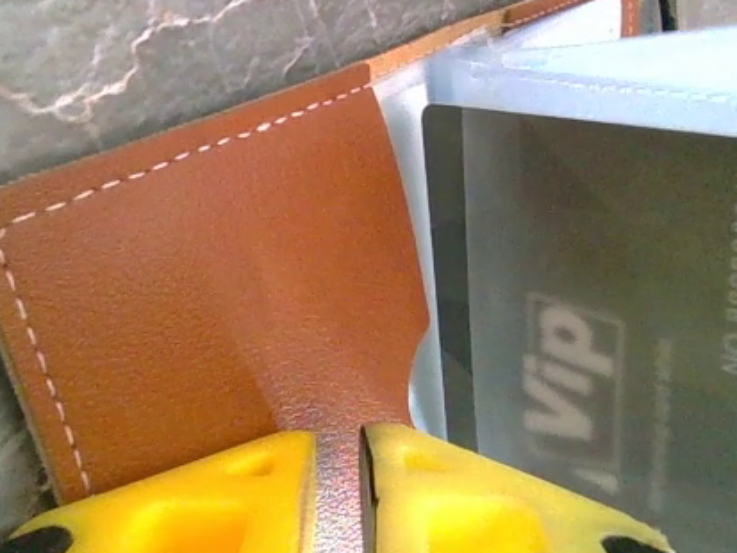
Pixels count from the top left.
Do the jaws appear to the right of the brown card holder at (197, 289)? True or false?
True.
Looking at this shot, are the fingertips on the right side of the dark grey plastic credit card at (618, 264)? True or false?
False.
